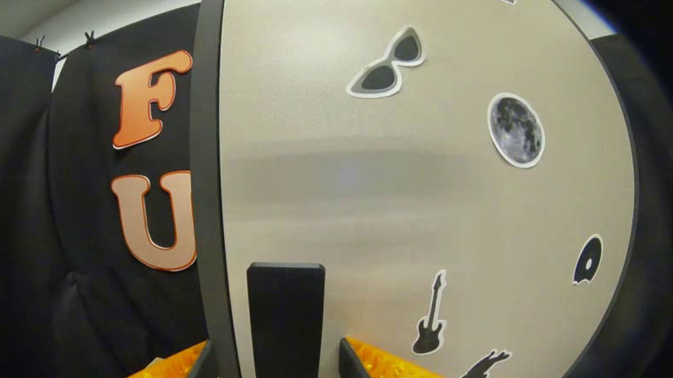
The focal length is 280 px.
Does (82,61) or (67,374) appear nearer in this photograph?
(67,374)

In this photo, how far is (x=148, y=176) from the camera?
57.7 cm

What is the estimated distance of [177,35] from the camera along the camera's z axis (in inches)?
24.12

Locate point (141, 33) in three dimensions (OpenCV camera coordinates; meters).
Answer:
(-0.559, -0.612, 0.608)

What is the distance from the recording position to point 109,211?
0.571 meters

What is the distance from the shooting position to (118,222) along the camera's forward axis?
0.573 m

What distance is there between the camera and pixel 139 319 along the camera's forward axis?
1.936 feet

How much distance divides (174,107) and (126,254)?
0.460 meters

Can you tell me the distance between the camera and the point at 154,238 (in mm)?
575

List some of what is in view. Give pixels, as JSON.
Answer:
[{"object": "cabinet door", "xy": [410, 208]}]

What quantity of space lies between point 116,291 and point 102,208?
0.283m

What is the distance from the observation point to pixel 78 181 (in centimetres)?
55.7

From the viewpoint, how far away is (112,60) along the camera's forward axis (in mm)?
594

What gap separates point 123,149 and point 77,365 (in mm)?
786

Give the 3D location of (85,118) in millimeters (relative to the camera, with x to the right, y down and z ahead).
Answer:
(-711, -286, 570)

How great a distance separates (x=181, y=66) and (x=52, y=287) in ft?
2.660
